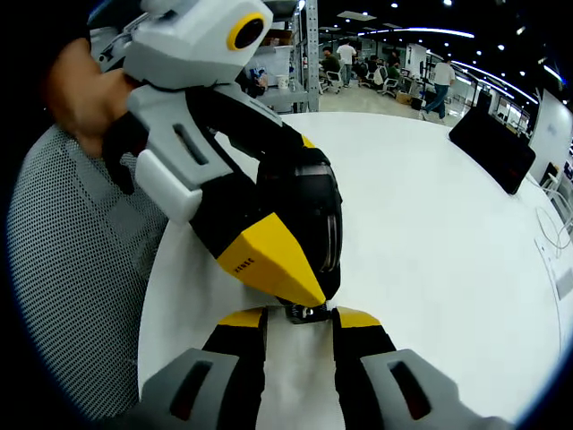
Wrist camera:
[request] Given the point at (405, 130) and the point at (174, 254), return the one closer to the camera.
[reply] point at (174, 254)
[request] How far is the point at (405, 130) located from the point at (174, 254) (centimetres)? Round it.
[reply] 47
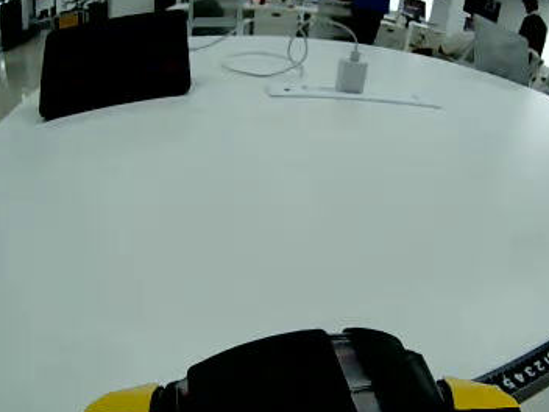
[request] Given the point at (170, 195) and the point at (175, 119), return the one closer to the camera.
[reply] point at (170, 195)
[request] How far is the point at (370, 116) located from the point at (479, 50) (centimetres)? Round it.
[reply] 167
